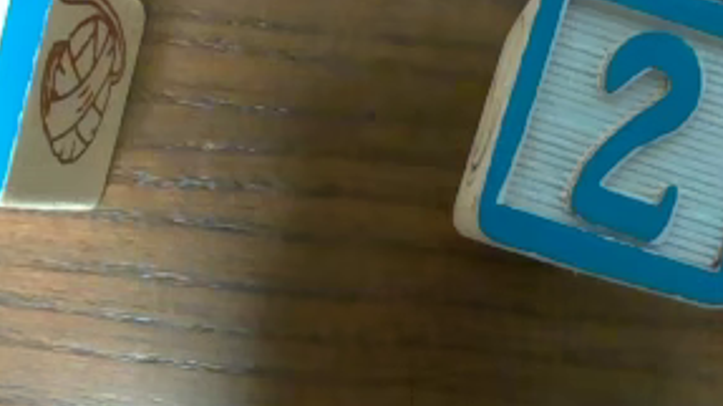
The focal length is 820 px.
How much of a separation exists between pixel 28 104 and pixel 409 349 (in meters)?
0.058

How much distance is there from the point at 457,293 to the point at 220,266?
0.033 meters

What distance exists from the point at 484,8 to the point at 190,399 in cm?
6.8

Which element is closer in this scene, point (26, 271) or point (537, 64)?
point (537, 64)

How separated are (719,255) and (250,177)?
6.1 centimetres

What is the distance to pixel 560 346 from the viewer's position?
112 millimetres

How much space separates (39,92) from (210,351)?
0.144 ft

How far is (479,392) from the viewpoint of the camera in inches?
4.43

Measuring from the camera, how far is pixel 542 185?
0.272 feet

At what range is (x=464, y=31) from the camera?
0.374 feet

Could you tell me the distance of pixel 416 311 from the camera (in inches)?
4.45

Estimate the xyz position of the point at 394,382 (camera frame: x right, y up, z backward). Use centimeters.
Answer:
(0.5, -2.5, -11.3)

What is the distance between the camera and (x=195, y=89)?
11.5cm

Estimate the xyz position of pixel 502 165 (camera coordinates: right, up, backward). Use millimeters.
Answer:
(14, 4, -83)

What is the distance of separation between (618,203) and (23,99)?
6.2 centimetres

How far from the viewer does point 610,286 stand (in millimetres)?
112

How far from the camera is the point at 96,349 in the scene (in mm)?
114

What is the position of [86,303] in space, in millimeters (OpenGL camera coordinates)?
(-38, -14, -114)

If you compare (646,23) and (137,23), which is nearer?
(646,23)

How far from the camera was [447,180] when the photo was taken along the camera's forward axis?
11.3 cm

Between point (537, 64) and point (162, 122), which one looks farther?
point (162, 122)
